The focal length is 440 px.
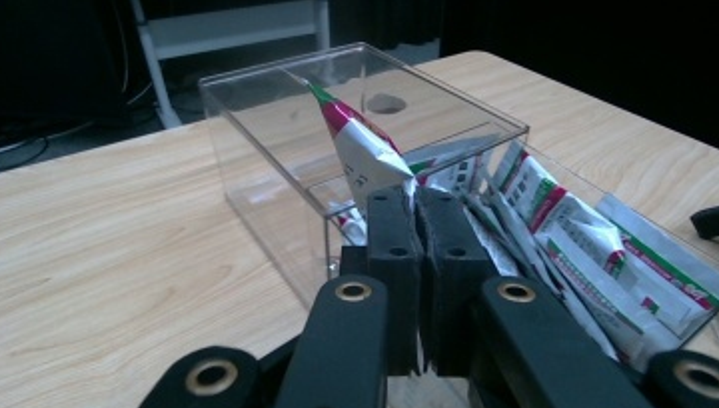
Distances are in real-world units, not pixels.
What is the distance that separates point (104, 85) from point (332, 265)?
150.7 cm

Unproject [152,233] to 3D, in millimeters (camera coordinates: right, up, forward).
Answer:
(-170, -24, 359)

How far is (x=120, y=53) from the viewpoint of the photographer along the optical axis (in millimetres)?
1619

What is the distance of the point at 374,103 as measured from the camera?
0.410m

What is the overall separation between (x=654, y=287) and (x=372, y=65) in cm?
28.0

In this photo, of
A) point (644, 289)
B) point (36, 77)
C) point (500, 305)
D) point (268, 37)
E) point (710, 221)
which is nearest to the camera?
point (500, 305)

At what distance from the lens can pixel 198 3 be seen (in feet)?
5.657

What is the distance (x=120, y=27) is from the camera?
61.40 inches

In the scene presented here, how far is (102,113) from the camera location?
148.7cm

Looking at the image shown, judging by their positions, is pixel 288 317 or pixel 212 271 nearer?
pixel 288 317

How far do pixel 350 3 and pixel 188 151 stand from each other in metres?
1.789

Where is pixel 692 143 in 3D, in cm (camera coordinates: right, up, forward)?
(37.7, 6.9, 48.1)

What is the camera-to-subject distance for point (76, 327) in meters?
0.288

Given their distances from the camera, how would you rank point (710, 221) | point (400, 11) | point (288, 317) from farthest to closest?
point (400, 11)
point (710, 221)
point (288, 317)

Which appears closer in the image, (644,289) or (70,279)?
(644,289)

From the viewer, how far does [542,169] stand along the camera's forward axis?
0.249 metres

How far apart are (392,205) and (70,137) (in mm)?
1849

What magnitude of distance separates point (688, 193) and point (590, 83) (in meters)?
0.855

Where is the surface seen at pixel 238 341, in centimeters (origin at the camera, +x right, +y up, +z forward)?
(-7.8, -8.9, 28.2)

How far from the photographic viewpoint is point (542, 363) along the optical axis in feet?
0.181

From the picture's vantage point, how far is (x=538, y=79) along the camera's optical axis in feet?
2.002

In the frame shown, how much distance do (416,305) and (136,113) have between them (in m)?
1.875

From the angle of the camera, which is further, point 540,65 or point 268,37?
point 268,37
